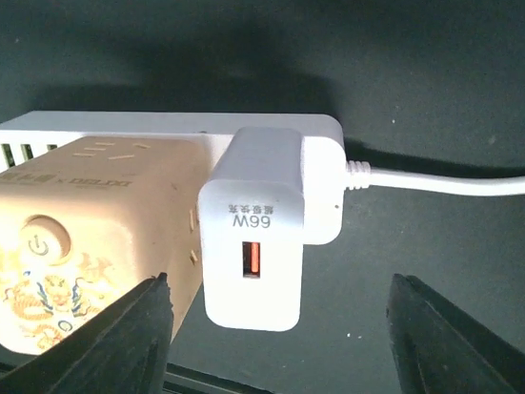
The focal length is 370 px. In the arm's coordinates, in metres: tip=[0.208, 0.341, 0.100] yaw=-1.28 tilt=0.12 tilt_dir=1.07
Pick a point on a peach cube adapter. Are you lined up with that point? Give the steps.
Peach cube adapter: pixel (73, 241)
Going straight down, the gripper lands at: (281, 282)
Error right in the image: about -0.053 m
Error up in the image: about 0.014 m
Image right, in the arm's axes = (cos(yaw), sin(yaw)) = (cos(-1.28), sin(-1.28)) = (0.287, -0.958)
Image up, in the arm's axes = (-sin(yaw), cos(yaw)) = (0.958, 0.287)
Move = error right * image right + error up * image up = -0.053 * (0.287, -0.958) + 0.014 * (0.958, 0.287) = (-0.002, 0.055) m
Target = tip + move = (0.208, 0.341) + (-0.002, 0.055) = (0.206, 0.396) m
Length of the move = sqrt((-0.002)^2 + 0.055^2) = 0.055 m
Lined up (within 0.02 m)? 0.055 >= 0.02, so no
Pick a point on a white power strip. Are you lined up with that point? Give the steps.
White power strip: pixel (159, 127)
Going straight down, the gripper lands at: (281, 282)
Error right in the image: about -0.052 m
Error up in the image: about 0.028 m
Image right, in the arm's axes = (cos(yaw), sin(yaw)) = (cos(-1.28), sin(-1.28)) = (0.287, -0.958)
Image up, in the arm's axes = (-sin(yaw), cos(yaw)) = (0.958, 0.287)
Move = error right * image right + error up * image up = -0.052 * (0.287, -0.958) + 0.028 * (0.958, 0.287) = (0.012, 0.058) m
Target = tip + move = (0.208, 0.341) + (0.012, 0.058) = (0.220, 0.399) m
Length of the move = sqrt(0.012^2 + 0.058^2) = 0.059 m
Lined up (within 0.02 m)? 0.059 >= 0.02, so no
